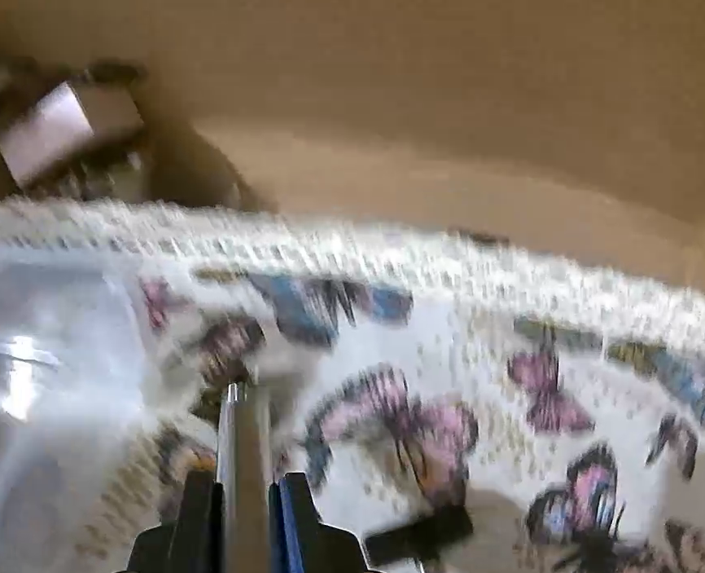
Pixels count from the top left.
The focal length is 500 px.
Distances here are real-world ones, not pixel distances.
Straight-line distance, pixel <550, 482> to pixel <306, 522>: 6 in.
From the viewpoint of this photo, pixel <306, 522> is 4 in away.
Seen from the camera, of pixel <426, 182> and pixel <38, 363> the further one is pixel <426, 182>.
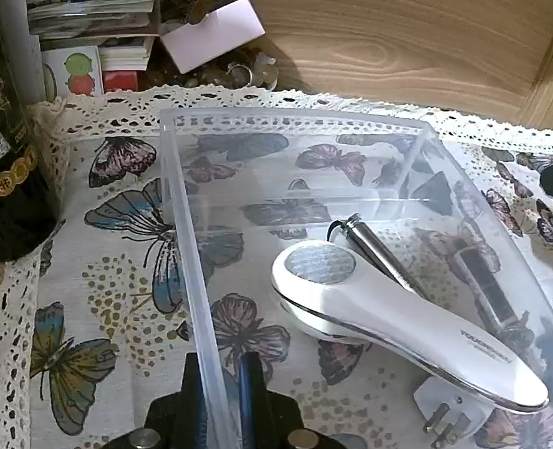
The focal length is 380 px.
Straight-line distance, pixel <25, 125> to pixel <35, 416>: 6 in.
From the viewpoint of this photo, pixel <227, 59> is 11 in away.
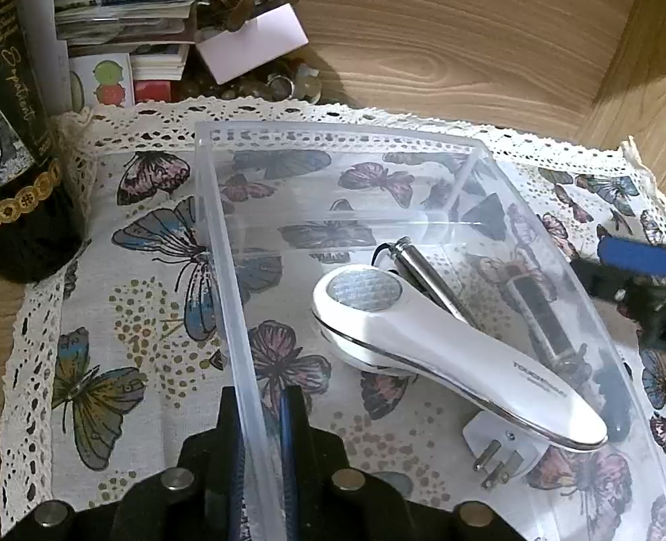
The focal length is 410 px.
Straight-line distance, pixel <317, 296> to pixel <314, 237>: 3 in.
From the viewpoint of this photo, pixel <419, 327> is 7 in away.
